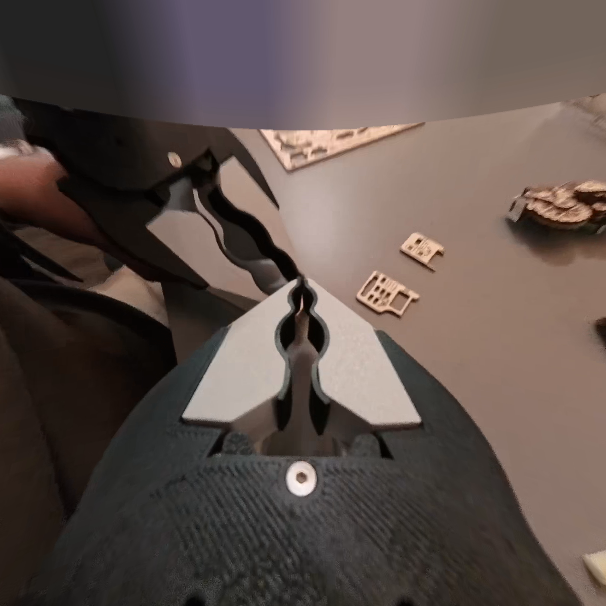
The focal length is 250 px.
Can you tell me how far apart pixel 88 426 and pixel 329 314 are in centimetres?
14.7

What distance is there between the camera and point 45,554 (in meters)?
0.104

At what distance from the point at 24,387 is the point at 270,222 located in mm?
151

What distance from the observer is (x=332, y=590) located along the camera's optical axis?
3.8 centimetres

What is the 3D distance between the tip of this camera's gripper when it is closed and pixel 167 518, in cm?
12.2

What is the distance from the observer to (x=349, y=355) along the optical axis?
83mm

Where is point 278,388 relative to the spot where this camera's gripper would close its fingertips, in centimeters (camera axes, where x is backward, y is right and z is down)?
(8.0, -0.7, 3.9)

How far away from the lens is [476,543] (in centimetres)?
4.2

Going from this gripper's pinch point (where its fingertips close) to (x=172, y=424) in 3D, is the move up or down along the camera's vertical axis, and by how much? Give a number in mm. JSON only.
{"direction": "down", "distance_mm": 45}

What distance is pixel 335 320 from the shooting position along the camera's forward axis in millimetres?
100

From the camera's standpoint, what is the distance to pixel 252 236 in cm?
16.7

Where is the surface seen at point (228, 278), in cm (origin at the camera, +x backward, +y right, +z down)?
(-14.1, -4.2, -1.3)

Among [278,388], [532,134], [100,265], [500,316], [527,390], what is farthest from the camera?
[100,265]

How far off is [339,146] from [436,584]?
30.1 centimetres

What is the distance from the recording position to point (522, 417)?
0.151m

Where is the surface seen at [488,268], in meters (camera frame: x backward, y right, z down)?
(-0.195, 0.143, -0.027)

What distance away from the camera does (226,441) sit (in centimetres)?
5.9

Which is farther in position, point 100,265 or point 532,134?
point 100,265

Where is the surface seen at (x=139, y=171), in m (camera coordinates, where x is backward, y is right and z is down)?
(-0.115, -0.074, -0.059)

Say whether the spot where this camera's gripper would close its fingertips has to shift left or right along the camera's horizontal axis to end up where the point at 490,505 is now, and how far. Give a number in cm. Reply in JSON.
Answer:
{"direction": "right", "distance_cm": 3.7}

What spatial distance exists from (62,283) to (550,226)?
1.228ft

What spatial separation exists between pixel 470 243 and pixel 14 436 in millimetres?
299

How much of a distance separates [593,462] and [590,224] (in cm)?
18.2

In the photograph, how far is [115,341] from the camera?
0.598 ft

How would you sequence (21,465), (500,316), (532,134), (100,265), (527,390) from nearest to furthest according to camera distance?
(21,465), (527,390), (500,316), (532,134), (100,265)

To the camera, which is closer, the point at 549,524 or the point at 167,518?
the point at 167,518

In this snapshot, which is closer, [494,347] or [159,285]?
[494,347]
